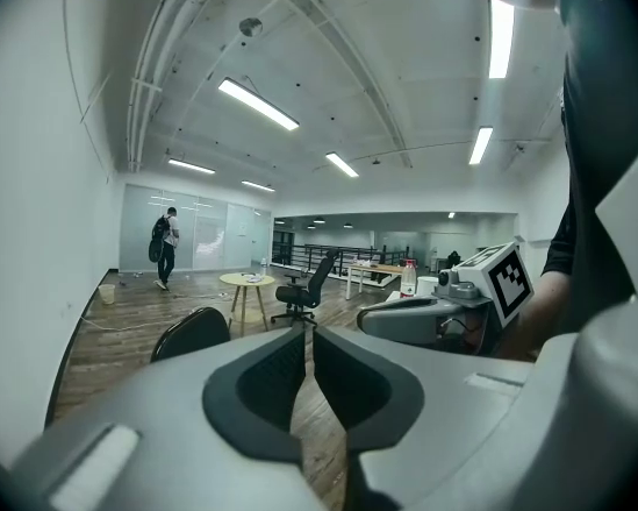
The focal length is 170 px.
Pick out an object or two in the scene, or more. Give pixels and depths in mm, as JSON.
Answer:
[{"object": "chair", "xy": [191, 331], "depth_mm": 423}]

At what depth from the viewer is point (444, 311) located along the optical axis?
14.6 centimetres

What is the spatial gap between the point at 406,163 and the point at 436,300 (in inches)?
185.67

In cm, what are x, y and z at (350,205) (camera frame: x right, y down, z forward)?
(90.9, -142.4, 487.1)

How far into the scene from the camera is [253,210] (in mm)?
5964

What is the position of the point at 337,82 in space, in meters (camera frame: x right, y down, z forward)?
(0.322, -2.526, 1.893)

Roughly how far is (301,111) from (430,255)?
16.061 ft

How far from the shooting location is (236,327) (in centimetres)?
194.2

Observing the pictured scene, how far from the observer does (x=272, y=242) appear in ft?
19.451

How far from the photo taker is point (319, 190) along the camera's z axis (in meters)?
5.258

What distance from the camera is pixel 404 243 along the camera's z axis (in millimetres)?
4991

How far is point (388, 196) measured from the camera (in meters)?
4.351

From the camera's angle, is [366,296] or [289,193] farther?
[289,193]

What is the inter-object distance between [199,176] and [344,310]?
5.296 meters

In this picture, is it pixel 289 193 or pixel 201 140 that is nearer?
pixel 201 140

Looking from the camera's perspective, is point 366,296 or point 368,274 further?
point 368,274

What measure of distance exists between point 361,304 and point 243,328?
7.584ft

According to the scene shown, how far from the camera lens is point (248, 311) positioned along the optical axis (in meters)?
1.905
